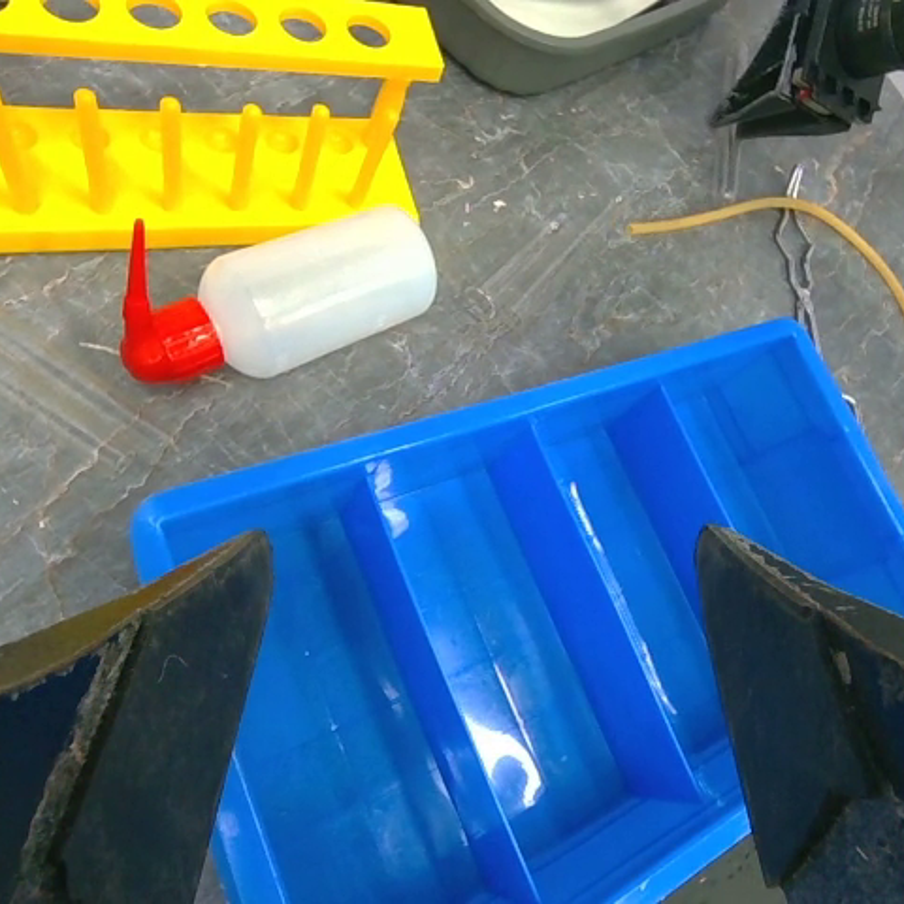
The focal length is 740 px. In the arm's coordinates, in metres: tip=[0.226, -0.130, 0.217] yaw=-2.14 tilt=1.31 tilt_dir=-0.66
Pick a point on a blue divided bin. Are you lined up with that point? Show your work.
Blue divided bin: pixel (445, 782)
Spot straight below the gripper: (330, 673)
Offset right in the image ≈ 0.053 m
Offset up in the image ≈ -0.044 m
Image right, in the arm's axes = (cos(yaw), sin(yaw)) = (cos(-2.14), sin(-2.14)) = (-0.539, -0.842)
Image up, in the arm's axes = (-sin(yaw), cos(yaw)) = (0.842, -0.539)
Move = offset right × image right + offset up × image up = 0.053 × (-0.539, -0.842) + (-0.044) × (0.842, -0.539) = (-0.066, -0.021) m
Target = tip + move = (0.226, -0.130) + (-0.066, -0.021) = (0.160, -0.151) m
Distance to move = √((-0.066)² + (-0.021)²) = 0.069 m
Lined up (within 0.02 m)? 0.069 ≥ 0.02, so no
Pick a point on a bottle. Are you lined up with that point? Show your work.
Bottle: pixel (281, 302)
Spot straight below the gripper: (330, 673)
Offset right in the image ≈ -0.042 m
Offset up in the image ≈ 0.153 m
Image right, in the arm's axes = (cos(yaw), sin(yaw)) = (cos(-2.14), sin(-2.14)) = (-0.539, -0.842)
Image up, in the arm's axes = (-sin(yaw), cos(yaw)) = (0.842, -0.539)
Move = offset right × image right + offset up × image up = -0.042 × (-0.539, -0.842) + 0.153 × (0.842, -0.539) = (0.151, -0.047) m
Target = tip + move = (0.226, -0.130) + (0.151, -0.047) = (0.377, -0.177) m
Distance to move = √(0.151² + (-0.047)²) = 0.158 m
Lined up (within 0.02 m)? 0.158 ≥ 0.02, so no
